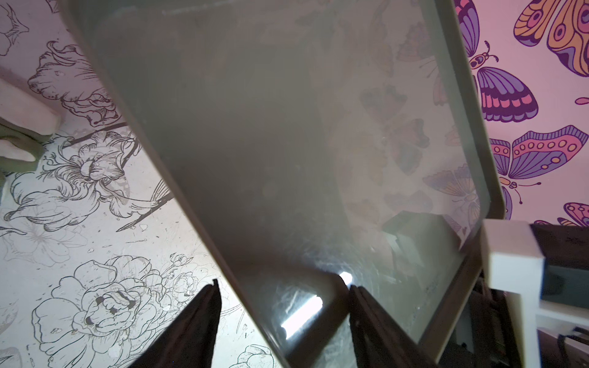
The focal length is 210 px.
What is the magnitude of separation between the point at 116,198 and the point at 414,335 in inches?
11.07

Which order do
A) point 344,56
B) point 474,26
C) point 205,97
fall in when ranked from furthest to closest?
point 474,26 > point 344,56 > point 205,97

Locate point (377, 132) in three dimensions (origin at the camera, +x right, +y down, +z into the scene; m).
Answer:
(0.051, -0.025, 0.113)

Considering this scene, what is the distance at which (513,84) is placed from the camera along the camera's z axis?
45.7 centimetres

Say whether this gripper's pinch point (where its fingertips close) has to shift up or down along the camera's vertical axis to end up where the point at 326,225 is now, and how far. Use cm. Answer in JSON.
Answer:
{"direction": "up", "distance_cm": 3.0}

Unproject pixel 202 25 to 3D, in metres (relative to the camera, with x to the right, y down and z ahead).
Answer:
(-0.029, -0.051, 0.072)

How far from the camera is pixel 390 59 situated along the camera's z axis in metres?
0.12

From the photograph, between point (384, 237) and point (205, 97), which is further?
point (384, 237)

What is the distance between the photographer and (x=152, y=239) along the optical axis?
0.23 meters

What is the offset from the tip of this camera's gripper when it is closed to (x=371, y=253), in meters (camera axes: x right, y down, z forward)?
(0.046, -0.013, 0.016)

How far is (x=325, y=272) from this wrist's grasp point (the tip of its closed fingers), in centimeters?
2.2

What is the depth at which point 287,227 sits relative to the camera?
93mm

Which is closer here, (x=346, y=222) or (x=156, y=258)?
(x=346, y=222)

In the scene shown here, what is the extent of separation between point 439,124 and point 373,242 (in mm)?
89

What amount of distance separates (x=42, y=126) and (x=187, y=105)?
0.22 meters

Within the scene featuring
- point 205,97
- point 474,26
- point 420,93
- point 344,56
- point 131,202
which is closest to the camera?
point 205,97

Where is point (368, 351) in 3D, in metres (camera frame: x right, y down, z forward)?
(0.034, 0.064, 0.083)

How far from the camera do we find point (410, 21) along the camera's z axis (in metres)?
0.12

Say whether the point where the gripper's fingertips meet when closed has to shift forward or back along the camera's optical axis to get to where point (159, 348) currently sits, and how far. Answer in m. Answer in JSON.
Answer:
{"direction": "back", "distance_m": 0.035}

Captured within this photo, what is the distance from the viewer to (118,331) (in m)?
0.22

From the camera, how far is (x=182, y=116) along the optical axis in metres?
0.07

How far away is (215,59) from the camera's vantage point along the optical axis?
7.4 centimetres

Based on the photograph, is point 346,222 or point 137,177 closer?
point 346,222

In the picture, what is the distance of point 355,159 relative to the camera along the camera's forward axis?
0.11 meters

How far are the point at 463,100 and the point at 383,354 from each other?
0.17 metres

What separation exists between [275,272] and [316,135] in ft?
0.20

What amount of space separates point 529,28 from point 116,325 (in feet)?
2.68
